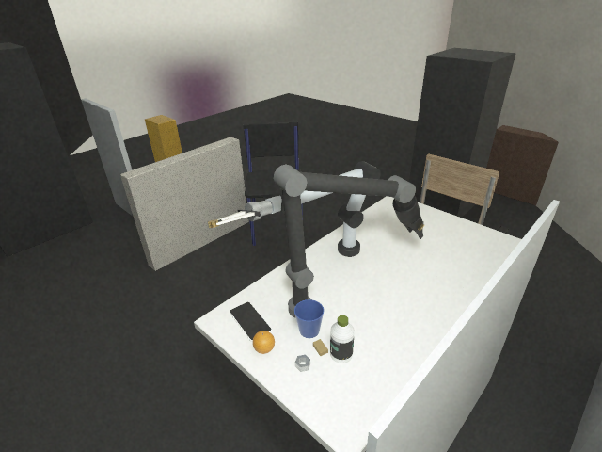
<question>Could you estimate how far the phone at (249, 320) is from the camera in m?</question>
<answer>1.20 metres</answer>
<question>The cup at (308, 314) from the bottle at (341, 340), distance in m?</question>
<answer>0.19 metres</answer>
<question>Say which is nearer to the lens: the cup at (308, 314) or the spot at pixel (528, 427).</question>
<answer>The cup at (308, 314)</answer>
